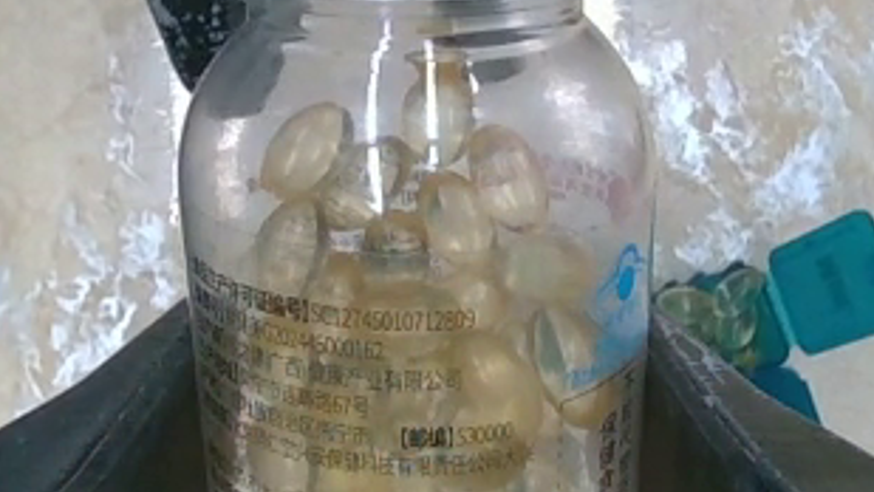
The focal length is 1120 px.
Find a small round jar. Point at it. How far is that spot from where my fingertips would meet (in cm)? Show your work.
Where the fingertips would meet: at (427, 326), depth ≈ 14.9 cm
Small round jar: at (420, 182), depth ≈ 9.8 cm
Ahead = object depth - fingertip depth = 9.8 - 14.9 = -5.1 cm
Right of the fingertips ≈ 0.0 cm
Down from the fingertips ≈ -1.9 cm
Straight-line distance = √(ahead² + right² + down²) = √((-5.1)² + 0.0² + (-1.9)²) = 5.4 cm
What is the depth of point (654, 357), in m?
0.124
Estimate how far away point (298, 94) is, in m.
0.100
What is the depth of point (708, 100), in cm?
32.3
